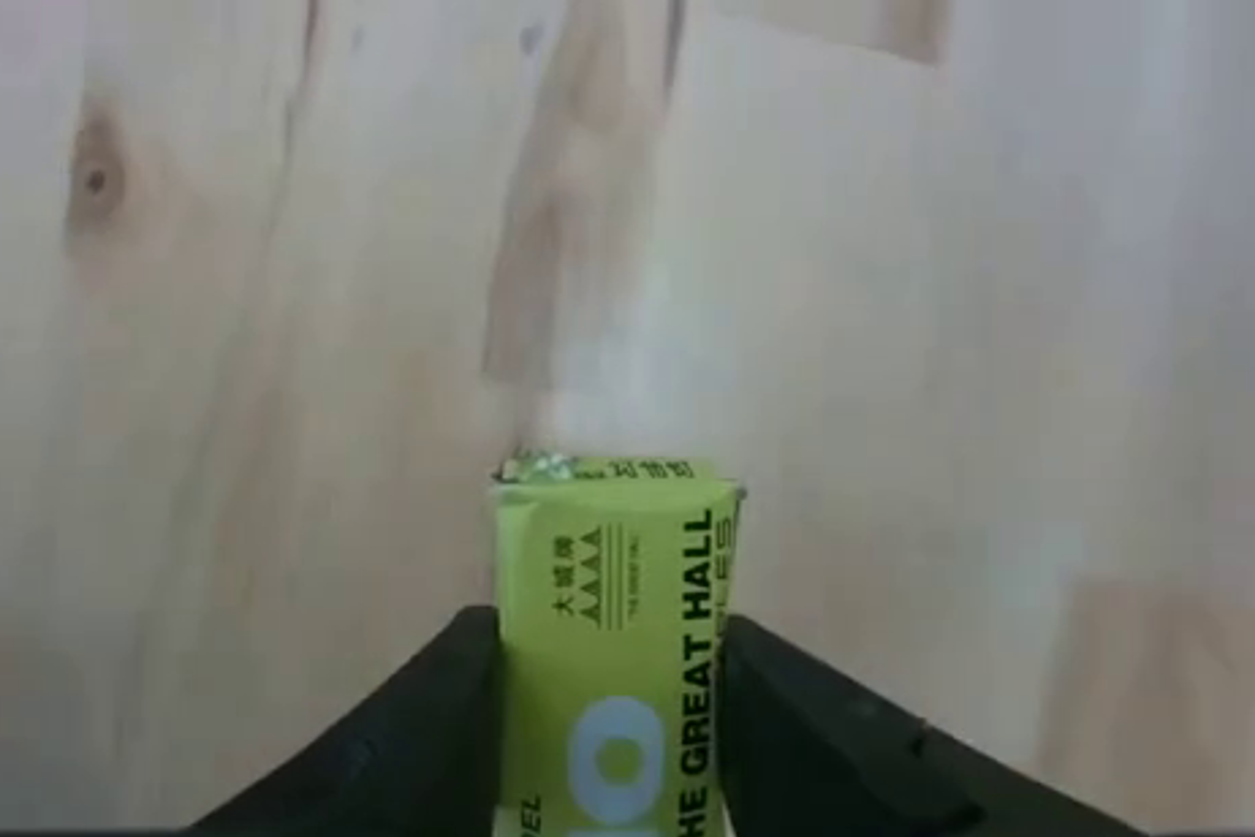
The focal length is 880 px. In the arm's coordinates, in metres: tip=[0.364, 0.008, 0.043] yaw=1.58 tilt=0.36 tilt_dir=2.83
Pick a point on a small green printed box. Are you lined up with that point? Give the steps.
Small green printed box: pixel (607, 721)
Going straight down, the gripper lands at: (607, 653)
Offset right in the image: about -0.003 m
Offset up in the image: about -0.005 m
Image right, in the arm's axes = (cos(yaw), sin(yaw)) = (cos(1.58), sin(1.58)) = (-0.009, 1.000)
Image up, in the arm's axes = (-sin(yaw), cos(yaw)) = (-1.000, -0.009)
Move = offset right * image right + offset up * image up = -0.003 * (-0.009, 1.000) + (-0.005) * (-1.000, -0.009) = (0.005, -0.003) m
Target = tip + move = (0.364, 0.008) + (0.005, -0.003) = (0.369, 0.005) m
Length of the move = sqrt(0.005^2 + (-0.003)^2) = 0.006 m
Lined up (within 0.02 m)? 0.006 < 0.02, so yes
